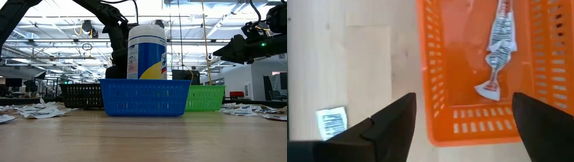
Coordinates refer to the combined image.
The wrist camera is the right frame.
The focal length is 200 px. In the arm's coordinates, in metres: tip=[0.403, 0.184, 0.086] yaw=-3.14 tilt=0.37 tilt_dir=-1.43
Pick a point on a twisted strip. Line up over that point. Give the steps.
Twisted strip: at (498, 45)
Spot straight below the gripper: (460, 86)
Offset right in the image ≈ 0.034 m
Offset up in the image ≈ 0.039 m
Image right, in the arm's axes = (cos(yaw), sin(yaw)) = (cos(-3.14), sin(-3.14)) = (-1.000, -0.002)
Image up, in the arm's axes = (-sin(yaw), cos(yaw)) = (0.002, -1.000)
Move = offset right × image right + offset up × image up = 0.034 × (-1.000, -0.002) + 0.039 × (0.002, -1.000) = (-0.034, -0.039) m
New position = tip + move = (0.403, 0.184) + (-0.034, -0.039) = (0.369, 0.145) m
Length of the move = √((-0.034)² + (-0.039)²) = 0.052 m
Lined up before the move (within 0.02 m)? 0.052 ≥ 0.02, so no
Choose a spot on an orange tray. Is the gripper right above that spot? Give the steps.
Orange tray: at (438, 75)
Spot straight below the gripper: (460, 86)
Offset right in the image ≈ -0.020 m
Offset up in the image ≈ 0.011 m
Image right, in the arm's axes = (cos(yaw), sin(yaw)) = (cos(-3.14), sin(-3.14)) = (-1.000, -0.002)
Image up, in the arm's axes = (-sin(yaw), cos(yaw)) = (0.002, -1.000)
Move = offset right × image right + offset up × image up = -0.020 × (-1.000, -0.002) + 0.011 × (0.002, -1.000) = (0.020, -0.011) m
New position = tip + move = (0.403, 0.184) + (0.020, -0.011) = (0.423, 0.173) m
Length of the move = √(0.020² + (-0.011)²) = 0.023 m
Lined up (within 0.02 m)? 0.023 ≥ 0.02, so no
